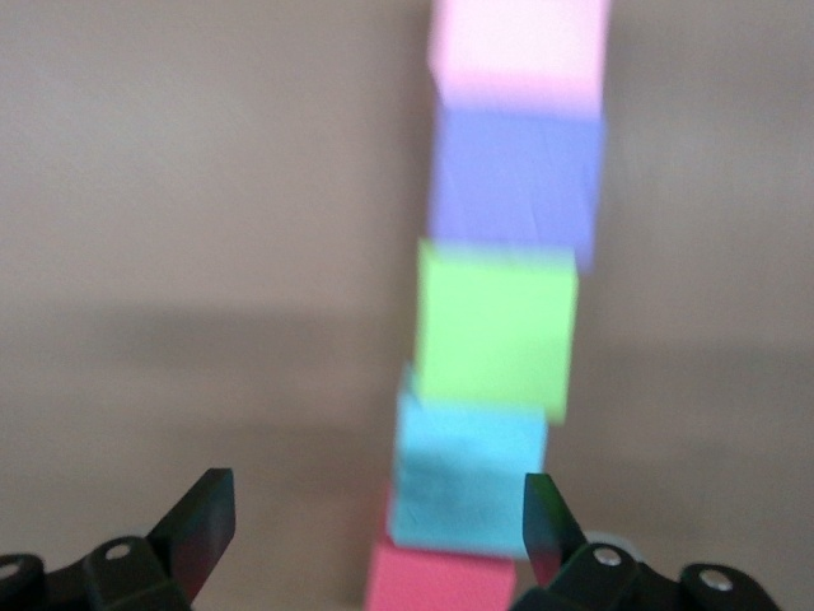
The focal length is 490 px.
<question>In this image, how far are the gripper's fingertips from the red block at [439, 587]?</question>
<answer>It's 73 millimetres.</answer>
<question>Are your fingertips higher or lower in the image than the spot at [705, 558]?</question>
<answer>In the image, the fingertips appear higher than the spot at [705, 558].</answer>
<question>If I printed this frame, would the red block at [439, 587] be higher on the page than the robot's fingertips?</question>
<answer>No.</answer>
